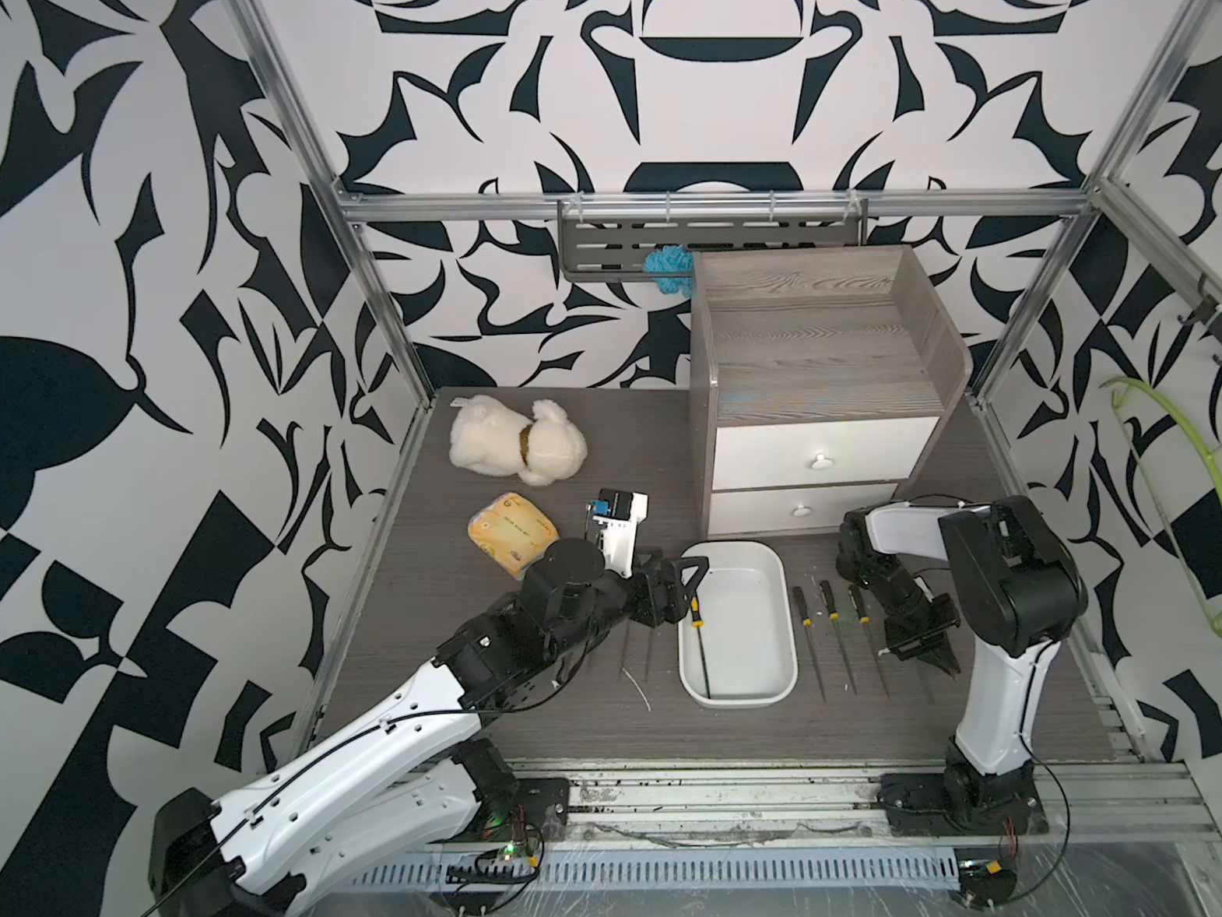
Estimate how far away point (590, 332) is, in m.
1.152
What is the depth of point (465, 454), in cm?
100.7
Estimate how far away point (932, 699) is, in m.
0.847
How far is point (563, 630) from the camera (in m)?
0.539
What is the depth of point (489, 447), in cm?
101.0
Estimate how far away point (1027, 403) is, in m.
1.131
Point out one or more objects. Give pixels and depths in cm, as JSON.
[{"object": "white plush dog toy", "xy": [488, 437], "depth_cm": 99.9}, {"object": "teal cloth ball", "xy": [672, 268], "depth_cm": 92.1}, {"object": "green hoop hanger", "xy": [1123, 384], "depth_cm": 85.5}]
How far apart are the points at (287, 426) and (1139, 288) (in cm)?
126.9
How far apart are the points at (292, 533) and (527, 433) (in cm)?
37.6
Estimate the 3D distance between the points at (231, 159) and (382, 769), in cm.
75.0
